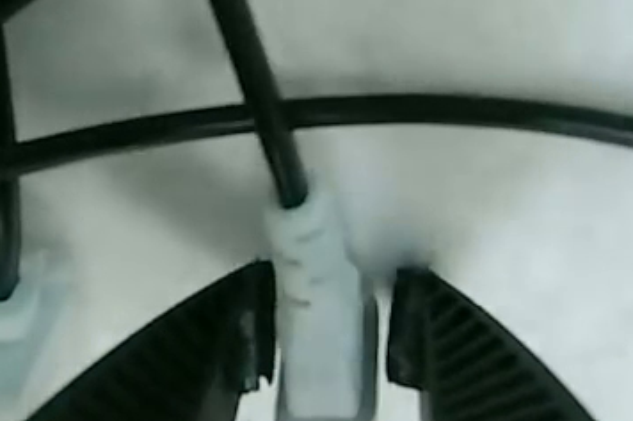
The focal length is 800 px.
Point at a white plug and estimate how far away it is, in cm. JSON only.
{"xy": [324, 306], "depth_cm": 11.4}
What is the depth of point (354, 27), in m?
0.091
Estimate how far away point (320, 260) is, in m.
0.110
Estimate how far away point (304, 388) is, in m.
0.119
